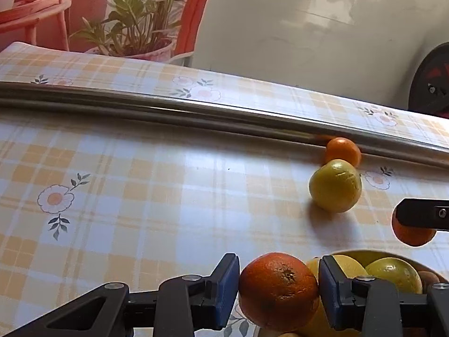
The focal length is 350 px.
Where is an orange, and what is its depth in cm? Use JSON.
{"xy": [279, 292], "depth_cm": 12.7}
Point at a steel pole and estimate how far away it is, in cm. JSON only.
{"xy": [143, 106], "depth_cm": 32.6}
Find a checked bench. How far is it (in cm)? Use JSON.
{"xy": [105, 191], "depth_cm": 26.2}
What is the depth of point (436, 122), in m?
0.571
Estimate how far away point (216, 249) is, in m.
0.255
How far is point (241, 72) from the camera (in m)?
1.474
